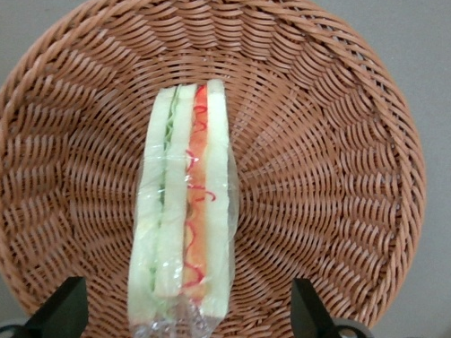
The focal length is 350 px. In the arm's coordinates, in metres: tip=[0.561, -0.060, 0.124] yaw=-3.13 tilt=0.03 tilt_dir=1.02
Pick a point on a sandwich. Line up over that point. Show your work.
Sandwich: pixel (184, 221)
Where the gripper would land: (191, 283)
Gap right in the picture: about -0.005 m
Gap up in the picture: about 0.025 m
Picture right, in the arm's axes = (cos(yaw), sin(yaw)) = (cos(-3.13), sin(-3.13)) = (-1.000, -0.012)
Picture up, in the arm's axes = (-sin(yaw), cos(yaw)) = (0.012, -1.000)
Move = gap right * picture right + gap up * picture up = -0.005 * (-1.000, -0.012) + 0.025 * (0.012, -1.000) = (0.005, -0.025) m
New position = tip + move = (0.561, -0.060) + (0.005, -0.025) = (0.566, -0.085) m
Distance to move = sqrt(0.005^2 + (-0.025)^2) = 0.025 m
Lined up before the move (within 0.02 m)? 0.025 >= 0.02, so no
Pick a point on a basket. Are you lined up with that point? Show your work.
Basket: pixel (332, 114)
Where the gripper would land: (191, 283)
Gap right in the picture: about 0.094 m
Gap up in the picture: about 0.075 m
Picture right, in the arm's axes = (cos(yaw), sin(yaw)) = (cos(-3.13), sin(-3.13)) = (-1.000, -0.012)
Picture up, in the arm's axes = (-sin(yaw), cos(yaw)) = (0.012, -1.000)
Move = gap right * picture right + gap up * picture up = 0.094 * (-1.000, -0.012) + 0.075 * (0.012, -1.000) = (-0.093, -0.076) m
New position = tip + move = (0.561, -0.060) + (-0.093, -0.076) = (0.468, -0.136) m
Distance to move = sqrt((-0.093)^2 + (-0.076)^2) = 0.120 m
Lined up (within 0.02 m)? 0.120 >= 0.02, so no
